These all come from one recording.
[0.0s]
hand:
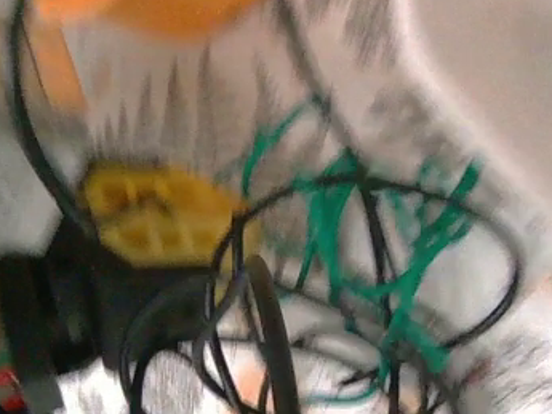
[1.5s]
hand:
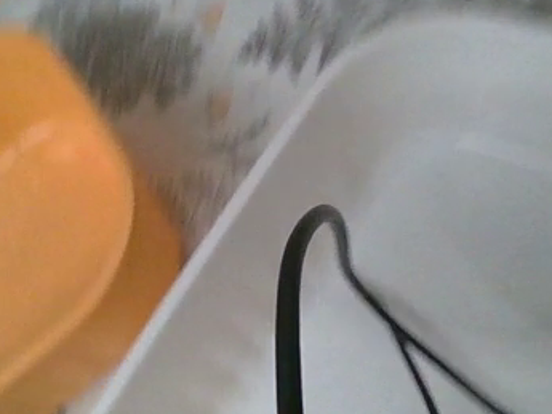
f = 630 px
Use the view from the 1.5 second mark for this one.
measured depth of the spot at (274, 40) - 0.312 meters.
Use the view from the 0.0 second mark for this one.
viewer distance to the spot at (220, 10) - 0.269 meters.
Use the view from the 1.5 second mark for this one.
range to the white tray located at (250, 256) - 0.215 meters.
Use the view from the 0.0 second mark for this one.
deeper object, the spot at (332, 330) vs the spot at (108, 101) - The spot at (108, 101).
